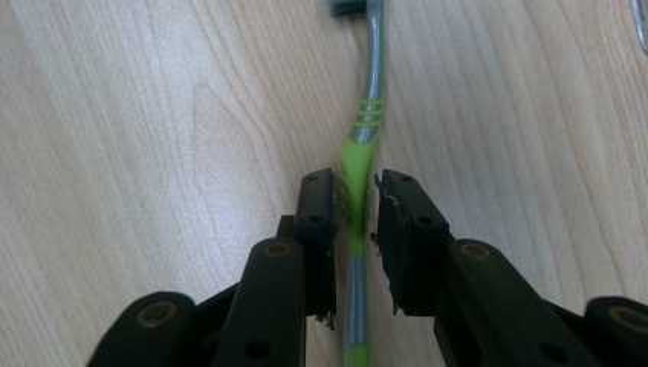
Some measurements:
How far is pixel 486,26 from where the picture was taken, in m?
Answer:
Maybe 0.113 m.
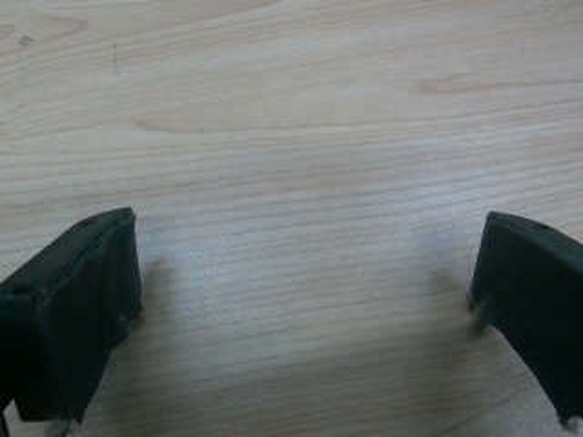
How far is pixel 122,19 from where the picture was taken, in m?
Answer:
Maybe 0.144 m.
